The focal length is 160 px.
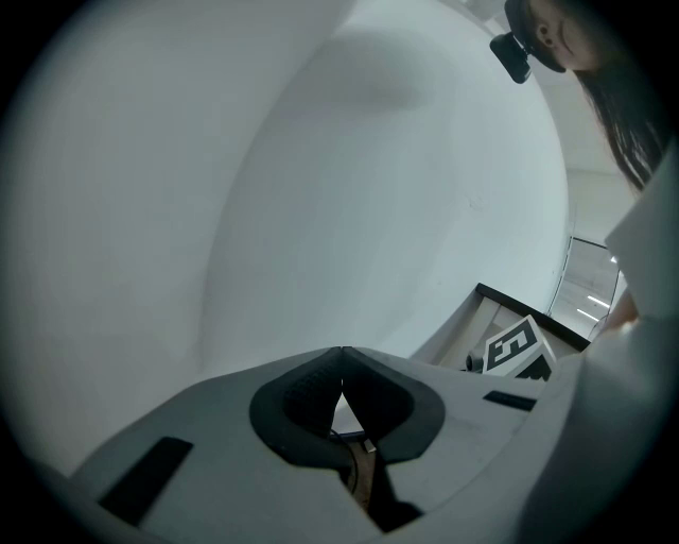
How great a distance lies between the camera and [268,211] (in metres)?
0.191

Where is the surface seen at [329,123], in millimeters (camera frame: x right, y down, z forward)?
(-15, -201, 172)

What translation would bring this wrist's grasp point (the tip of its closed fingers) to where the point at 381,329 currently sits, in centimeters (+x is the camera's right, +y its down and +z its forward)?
(7.2, 6.3, 19.1)

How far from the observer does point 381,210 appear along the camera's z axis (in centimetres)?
22.9

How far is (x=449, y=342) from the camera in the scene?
41.3 centimetres

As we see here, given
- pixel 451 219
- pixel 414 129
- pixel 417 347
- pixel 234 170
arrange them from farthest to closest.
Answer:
1. pixel 417 347
2. pixel 451 219
3. pixel 414 129
4. pixel 234 170

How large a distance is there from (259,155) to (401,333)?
399mm

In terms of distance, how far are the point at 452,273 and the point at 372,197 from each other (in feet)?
0.826

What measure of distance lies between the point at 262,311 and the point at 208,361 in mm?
166

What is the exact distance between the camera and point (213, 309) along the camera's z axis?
0.206 m

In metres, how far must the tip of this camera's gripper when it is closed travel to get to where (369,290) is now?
0.162

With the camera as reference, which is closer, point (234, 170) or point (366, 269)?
point (234, 170)

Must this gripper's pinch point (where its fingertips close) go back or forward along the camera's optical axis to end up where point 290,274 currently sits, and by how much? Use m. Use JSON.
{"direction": "forward", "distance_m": 0.113}

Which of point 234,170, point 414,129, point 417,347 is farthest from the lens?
point 417,347

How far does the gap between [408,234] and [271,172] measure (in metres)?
0.227

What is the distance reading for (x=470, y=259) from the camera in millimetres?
324

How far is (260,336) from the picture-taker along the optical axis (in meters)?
0.239

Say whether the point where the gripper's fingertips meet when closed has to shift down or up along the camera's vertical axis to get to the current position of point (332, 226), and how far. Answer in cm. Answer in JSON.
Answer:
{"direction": "up", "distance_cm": 11.6}

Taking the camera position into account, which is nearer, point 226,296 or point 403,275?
point 226,296

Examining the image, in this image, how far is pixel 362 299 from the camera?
26.7 centimetres

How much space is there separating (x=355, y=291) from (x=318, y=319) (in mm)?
76

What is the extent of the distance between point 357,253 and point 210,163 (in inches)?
9.24

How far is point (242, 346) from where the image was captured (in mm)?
235

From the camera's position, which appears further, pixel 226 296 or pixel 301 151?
pixel 226 296

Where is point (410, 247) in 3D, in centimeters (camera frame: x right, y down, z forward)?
(12.0, -4.2, 26.3)

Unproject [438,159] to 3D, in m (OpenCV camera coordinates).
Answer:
(0.176, -0.200, 0.227)

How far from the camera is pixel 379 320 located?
0.956 ft
